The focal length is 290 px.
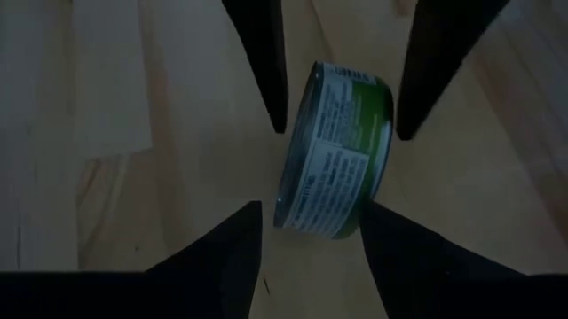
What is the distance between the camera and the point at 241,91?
0.673 feet

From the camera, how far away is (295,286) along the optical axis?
164mm

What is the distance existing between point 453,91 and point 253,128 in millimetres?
158

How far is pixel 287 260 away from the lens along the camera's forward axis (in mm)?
169

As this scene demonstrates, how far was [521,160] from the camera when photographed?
0.683 ft

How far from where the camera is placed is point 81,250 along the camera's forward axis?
0.523 feet

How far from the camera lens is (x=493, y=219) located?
19.0 centimetres

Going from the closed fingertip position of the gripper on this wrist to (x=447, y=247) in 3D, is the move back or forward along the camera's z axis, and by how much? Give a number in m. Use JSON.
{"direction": "back", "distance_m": 0.041}

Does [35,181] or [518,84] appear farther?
[518,84]

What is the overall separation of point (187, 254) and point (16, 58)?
230 millimetres

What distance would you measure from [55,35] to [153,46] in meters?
0.070

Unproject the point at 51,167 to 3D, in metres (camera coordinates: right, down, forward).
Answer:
(-0.143, 0.004, 0.174)

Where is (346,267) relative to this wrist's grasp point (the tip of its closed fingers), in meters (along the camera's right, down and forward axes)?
(0.025, 0.045, 0.062)

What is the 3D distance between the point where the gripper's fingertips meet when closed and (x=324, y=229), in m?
0.017

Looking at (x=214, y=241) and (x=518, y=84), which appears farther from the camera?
(x=518, y=84)

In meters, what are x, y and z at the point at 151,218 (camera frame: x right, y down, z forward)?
(-0.080, 0.034, 0.169)

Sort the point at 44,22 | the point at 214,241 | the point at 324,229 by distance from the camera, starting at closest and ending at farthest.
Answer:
1. the point at 214,241
2. the point at 324,229
3. the point at 44,22

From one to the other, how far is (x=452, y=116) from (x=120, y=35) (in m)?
0.255

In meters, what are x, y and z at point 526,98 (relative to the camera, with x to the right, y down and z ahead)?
(0.192, -0.050, 0.229)

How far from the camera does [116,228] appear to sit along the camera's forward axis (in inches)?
6.51

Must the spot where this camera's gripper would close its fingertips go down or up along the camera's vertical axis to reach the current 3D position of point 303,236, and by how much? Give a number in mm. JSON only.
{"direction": "down", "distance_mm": 27}

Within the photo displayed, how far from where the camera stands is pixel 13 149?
175 mm

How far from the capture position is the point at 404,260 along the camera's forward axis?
74mm

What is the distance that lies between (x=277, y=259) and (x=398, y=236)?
0.346ft

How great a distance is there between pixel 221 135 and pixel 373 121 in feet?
0.370

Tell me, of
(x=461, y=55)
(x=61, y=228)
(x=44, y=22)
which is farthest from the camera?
(x=44, y=22)

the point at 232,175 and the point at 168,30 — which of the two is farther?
the point at 168,30
